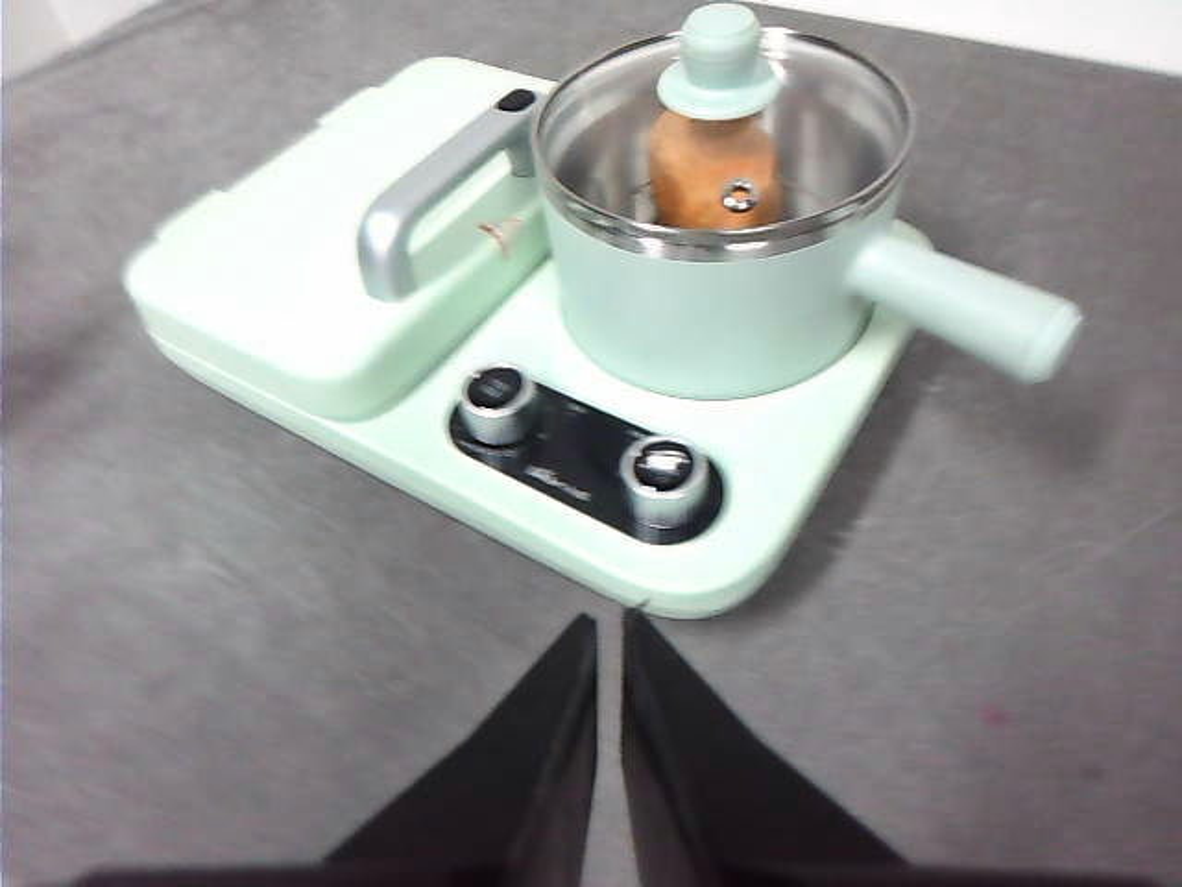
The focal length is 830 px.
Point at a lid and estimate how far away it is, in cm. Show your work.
Position in the image: (721, 84)
Opposite edges: (679, 45), (777, 88)
Size in the image = √((777 - 679)² + (88 - 45)²) = 107 px
True size ≈ 4.3 cm
Depth = focal length · true size / size in the image = 830 · 4.3 / 107 = 33.4 cm
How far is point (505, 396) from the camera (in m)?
0.362
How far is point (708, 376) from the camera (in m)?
0.365
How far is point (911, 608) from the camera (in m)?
0.366
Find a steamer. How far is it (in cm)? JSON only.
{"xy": [702, 315], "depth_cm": 33.8}
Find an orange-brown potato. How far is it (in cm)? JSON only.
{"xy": [700, 176], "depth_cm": 35.1}
